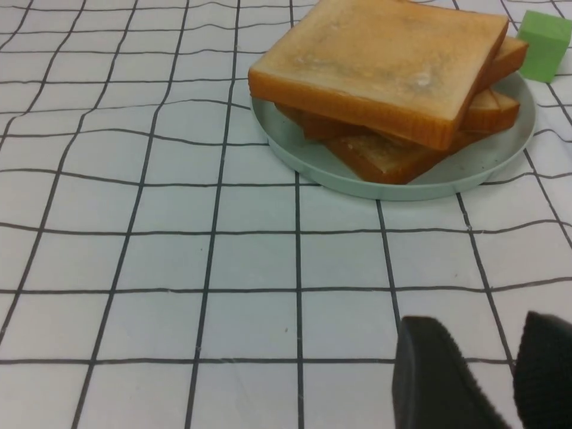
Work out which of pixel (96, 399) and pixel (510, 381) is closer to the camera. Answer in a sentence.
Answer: Looking at pixel (96, 399) and pixel (510, 381), what sits nearer the lens is pixel (510, 381).
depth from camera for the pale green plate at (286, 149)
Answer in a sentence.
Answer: From the viewpoint of this photo, the pale green plate at (286, 149) is 35 cm away.
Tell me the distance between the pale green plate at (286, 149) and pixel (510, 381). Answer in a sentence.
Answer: The straight-line distance between the pale green plate at (286, 149) and pixel (510, 381) is 25 cm.
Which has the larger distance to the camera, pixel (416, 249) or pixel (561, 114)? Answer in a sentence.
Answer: Ranking pixel (416, 249) and pixel (561, 114) by depth, the farther comes out as pixel (561, 114).
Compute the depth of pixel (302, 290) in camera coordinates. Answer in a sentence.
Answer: The scene depth at pixel (302, 290) is 27 cm.
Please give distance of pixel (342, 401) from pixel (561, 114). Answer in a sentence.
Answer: Measured point to point, pixel (342, 401) and pixel (561, 114) are 27 cm apart.
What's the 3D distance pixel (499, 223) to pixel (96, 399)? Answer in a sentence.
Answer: The direct distance between pixel (499, 223) and pixel (96, 399) works out to 23 cm.
